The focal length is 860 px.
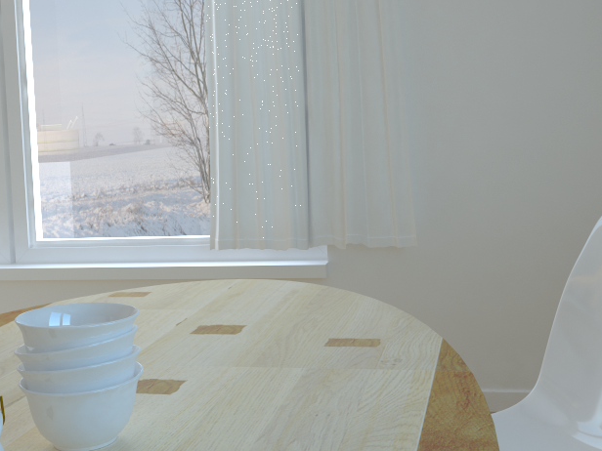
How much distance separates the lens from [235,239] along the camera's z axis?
10.8 feet

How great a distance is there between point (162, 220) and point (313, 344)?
212 centimetres

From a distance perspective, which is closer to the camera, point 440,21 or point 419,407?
point 419,407

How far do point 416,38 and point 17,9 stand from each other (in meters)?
1.68

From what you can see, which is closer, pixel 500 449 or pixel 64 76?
pixel 500 449

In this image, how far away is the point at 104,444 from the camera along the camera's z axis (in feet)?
3.56

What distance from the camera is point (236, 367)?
54.6 inches

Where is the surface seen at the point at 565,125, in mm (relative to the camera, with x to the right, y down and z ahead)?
(930, -353, 3045)

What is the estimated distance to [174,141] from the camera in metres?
3.47

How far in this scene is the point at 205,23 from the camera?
325 centimetres

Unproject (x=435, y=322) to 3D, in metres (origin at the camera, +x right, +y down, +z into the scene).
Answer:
(0.49, 0.35, 3.25)

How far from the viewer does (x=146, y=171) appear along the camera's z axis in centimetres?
351

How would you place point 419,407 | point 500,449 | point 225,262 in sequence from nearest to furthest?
1. point 419,407
2. point 500,449
3. point 225,262

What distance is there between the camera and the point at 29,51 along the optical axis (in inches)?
140

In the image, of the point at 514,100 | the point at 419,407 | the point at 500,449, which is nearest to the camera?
the point at 419,407

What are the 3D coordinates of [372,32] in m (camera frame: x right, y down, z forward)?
(0.26, -0.70, 3.08)

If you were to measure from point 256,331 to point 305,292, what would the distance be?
0.33 meters

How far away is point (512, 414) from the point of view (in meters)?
1.84

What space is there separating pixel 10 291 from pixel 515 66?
2.21 m

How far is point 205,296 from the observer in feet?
6.32

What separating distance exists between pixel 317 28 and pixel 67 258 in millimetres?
1424

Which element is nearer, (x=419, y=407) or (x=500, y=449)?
(x=419, y=407)

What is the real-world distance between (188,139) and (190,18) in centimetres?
49
